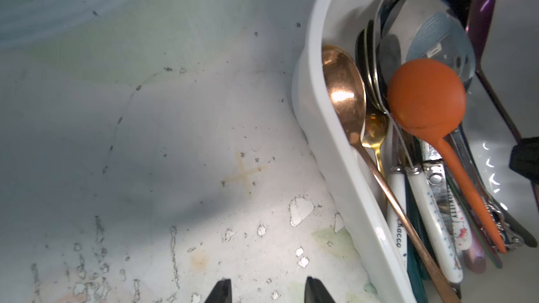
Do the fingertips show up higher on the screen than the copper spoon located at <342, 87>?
No.
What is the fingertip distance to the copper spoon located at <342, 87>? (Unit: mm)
That's about 100 mm.
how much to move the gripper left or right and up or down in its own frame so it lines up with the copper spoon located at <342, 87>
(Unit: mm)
The gripper should go 41 mm right and 66 mm up.
